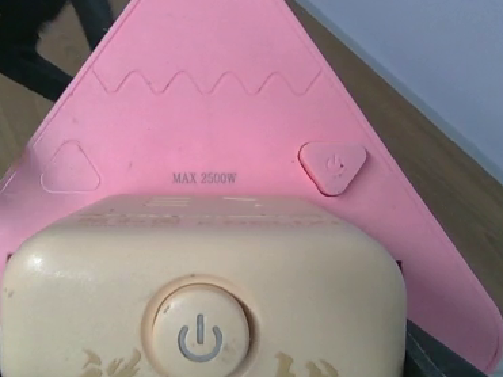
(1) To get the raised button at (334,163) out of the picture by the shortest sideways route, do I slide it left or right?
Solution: right
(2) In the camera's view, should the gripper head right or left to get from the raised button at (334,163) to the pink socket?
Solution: left
